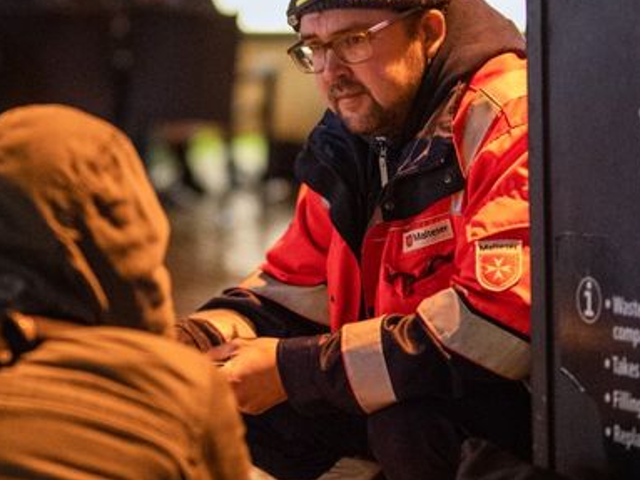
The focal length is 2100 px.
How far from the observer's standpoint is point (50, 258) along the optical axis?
266cm

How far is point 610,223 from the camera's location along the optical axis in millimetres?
3504

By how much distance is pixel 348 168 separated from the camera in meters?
4.32

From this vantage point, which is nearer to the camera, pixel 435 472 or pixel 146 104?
pixel 435 472

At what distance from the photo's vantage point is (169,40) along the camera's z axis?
1198cm

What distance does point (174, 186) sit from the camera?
13.3 meters

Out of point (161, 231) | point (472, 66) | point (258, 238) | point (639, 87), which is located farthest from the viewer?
point (258, 238)

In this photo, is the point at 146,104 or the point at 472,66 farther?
the point at 146,104

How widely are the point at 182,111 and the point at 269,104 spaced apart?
1197 mm

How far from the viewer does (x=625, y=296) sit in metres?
3.48

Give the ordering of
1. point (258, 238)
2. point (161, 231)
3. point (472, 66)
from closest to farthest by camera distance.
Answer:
point (161, 231)
point (472, 66)
point (258, 238)

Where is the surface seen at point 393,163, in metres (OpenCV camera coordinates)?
(0.15, -0.15, 4.22)

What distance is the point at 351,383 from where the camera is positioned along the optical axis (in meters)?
3.95

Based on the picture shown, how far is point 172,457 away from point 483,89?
159cm

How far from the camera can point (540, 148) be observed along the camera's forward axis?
12.0 ft

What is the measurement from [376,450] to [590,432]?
55cm

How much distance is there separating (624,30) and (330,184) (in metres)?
1.04

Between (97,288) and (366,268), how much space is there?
63.2 inches

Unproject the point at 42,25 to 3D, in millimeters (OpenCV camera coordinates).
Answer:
(-1522, -1174, 11497)

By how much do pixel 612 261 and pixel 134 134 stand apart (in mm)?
8724

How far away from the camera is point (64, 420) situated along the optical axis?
260 centimetres

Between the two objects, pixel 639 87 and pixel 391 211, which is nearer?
pixel 639 87

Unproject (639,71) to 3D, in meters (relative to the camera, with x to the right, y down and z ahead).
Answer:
(0.52, -0.27, 3.42)
